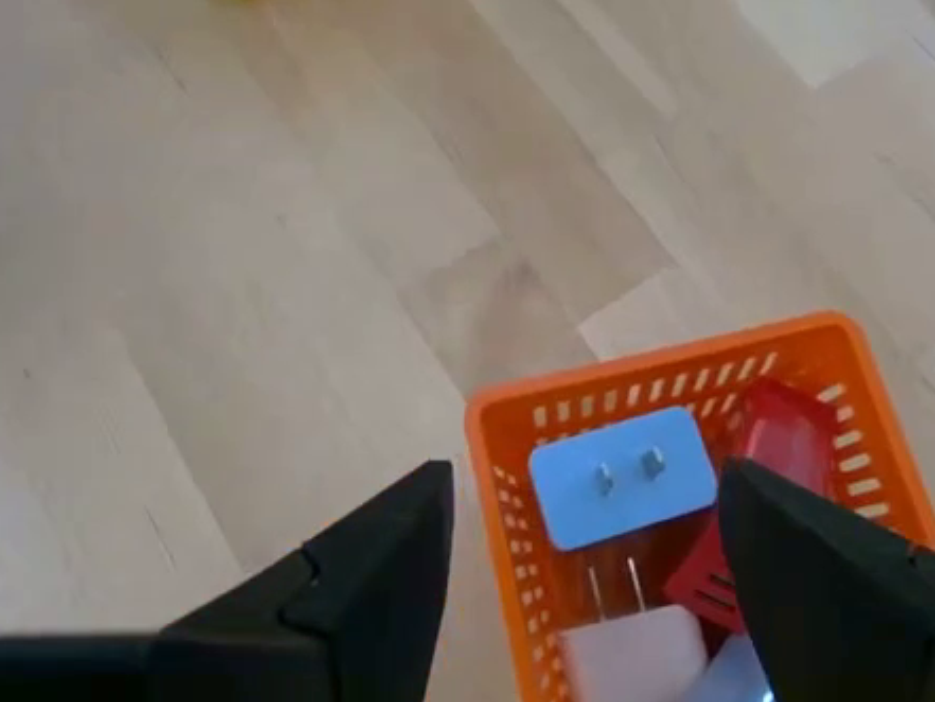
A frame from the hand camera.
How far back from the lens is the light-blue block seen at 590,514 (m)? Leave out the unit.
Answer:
0.177
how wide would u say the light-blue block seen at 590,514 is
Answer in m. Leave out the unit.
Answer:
0.027
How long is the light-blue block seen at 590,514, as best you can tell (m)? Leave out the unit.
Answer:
0.045
